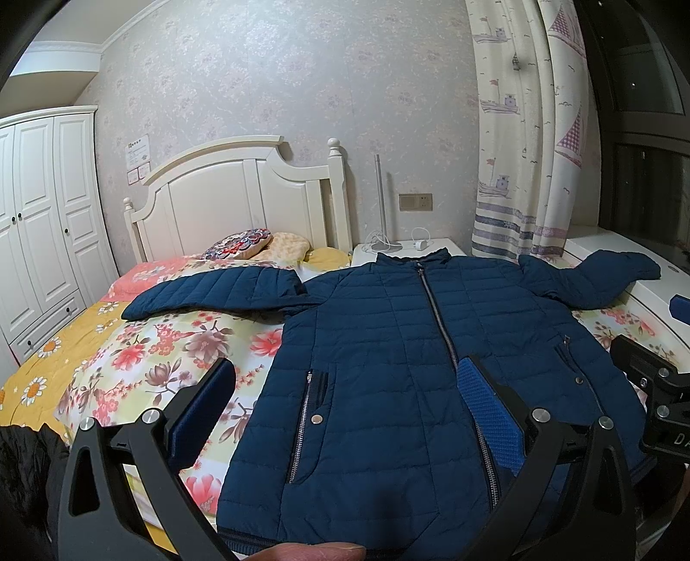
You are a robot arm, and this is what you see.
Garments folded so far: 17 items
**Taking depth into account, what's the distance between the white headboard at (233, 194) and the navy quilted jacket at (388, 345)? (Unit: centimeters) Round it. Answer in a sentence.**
distance from the white headboard at (233, 194) to the navy quilted jacket at (388, 345) is roughly 123 cm

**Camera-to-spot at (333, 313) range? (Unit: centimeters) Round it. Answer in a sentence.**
The spot at (333, 313) is at a depth of 51 cm.

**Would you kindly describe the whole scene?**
This is a bedroom with a navy quilted jacket spread out on a bed with floral bedding, in front of a pair of dark gripper jaws. Behind it are a white headboard, patterned wallpaper and a curtain with a sailboat print. A white wardrobe stands on the left and a dark window is on the right.

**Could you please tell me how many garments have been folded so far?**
17 items

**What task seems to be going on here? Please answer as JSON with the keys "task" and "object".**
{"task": "handling or folding a garment laid out on a bed", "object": "navy quilted jacket"}

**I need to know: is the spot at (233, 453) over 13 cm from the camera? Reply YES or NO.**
YES

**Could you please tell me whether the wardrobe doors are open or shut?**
They are shut.

